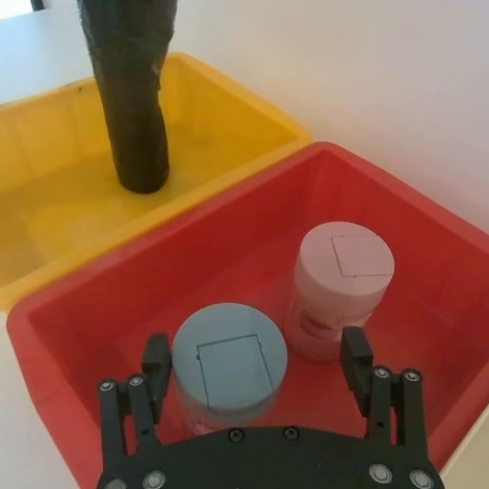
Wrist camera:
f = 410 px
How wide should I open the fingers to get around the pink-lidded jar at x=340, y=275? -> The span of the pink-lidded jar at x=340, y=275 from edge to edge is 4.4cm.
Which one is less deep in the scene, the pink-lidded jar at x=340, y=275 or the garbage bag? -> Of the pink-lidded jar at x=340, y=275 and the garbage bag, the lower depth value goes to the pink-lidded jar.
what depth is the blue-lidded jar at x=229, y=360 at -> The photo places the blue-lidded jar at x=229, y=360 at a depth of 16.5cm.
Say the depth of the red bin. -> From the viewpoint of this photo, the red bin is 24.7cm away.
